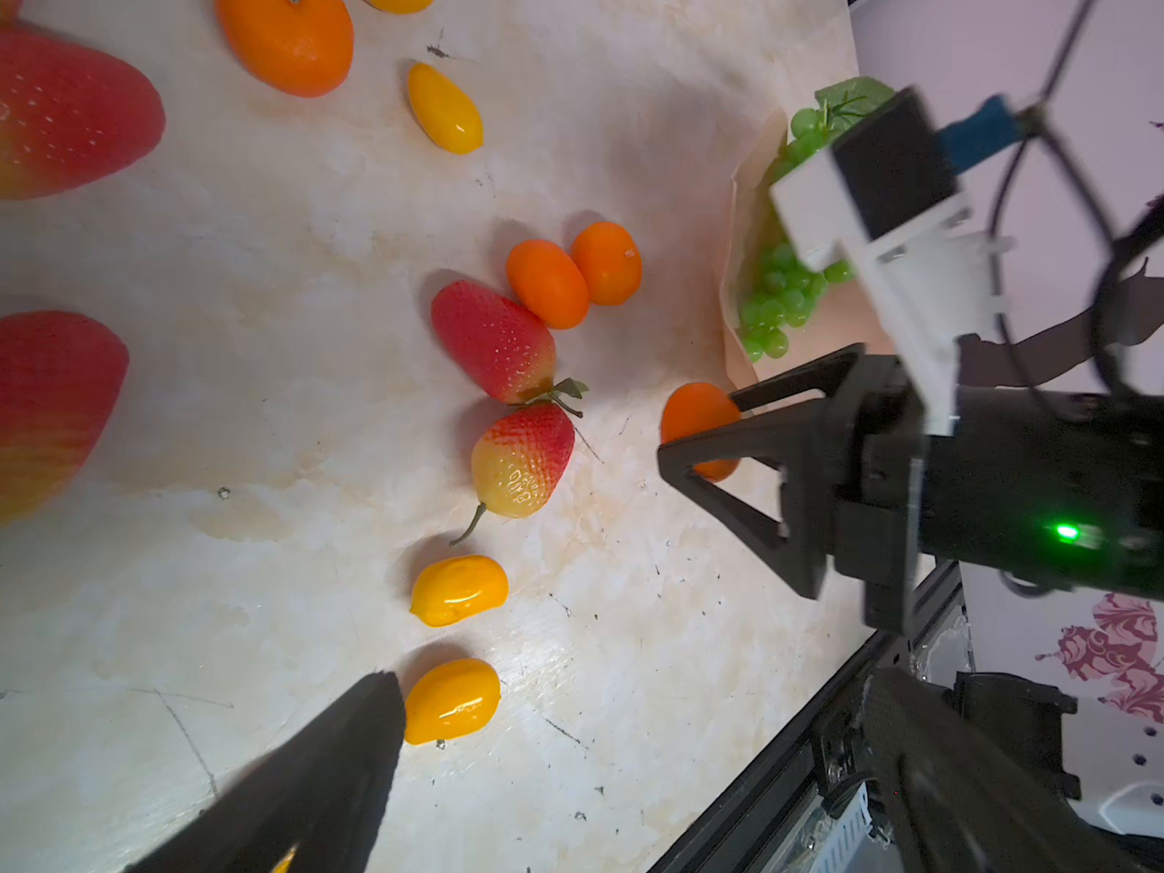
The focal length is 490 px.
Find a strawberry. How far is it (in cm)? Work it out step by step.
Location: (522, 451)
Opposite edges: (471, 466), (555, 485)
Size in the image = √((555 − 471)² + (485 − 466)²) = 86 px
Real size ≈ 3.7 cm
Depth = focal length × real size / size in the image = 490 × 3.7 / 86 = 21.1 cm
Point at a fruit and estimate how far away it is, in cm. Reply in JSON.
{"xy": [292, 38], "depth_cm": 17.1}
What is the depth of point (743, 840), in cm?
32.1
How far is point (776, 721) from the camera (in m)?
0.364
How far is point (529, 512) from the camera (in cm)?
21.5
